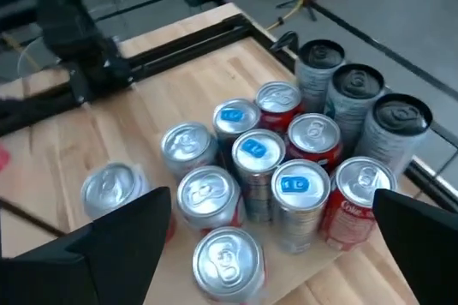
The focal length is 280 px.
Prompt: If I'm facing the camera, should I look to my left or right of the Coke can near column 209, row 198 to find the Spindrift can near column 399, row 117?
Response: Left

Prompt: Would a coin placed midway between the Spindrift can near column 399, row 117 and the Coke can near column 209, row 198 be on the left of the Coke can near column 209, row 198 in the photo?
Response: No

Prompt: Zoomed in at the top of this image and scrolling down, which of the red-and-silver can near column 363, row 176 or the Spindrift can near column 399, row 117 comes into view first?
Response: The Spindrift can

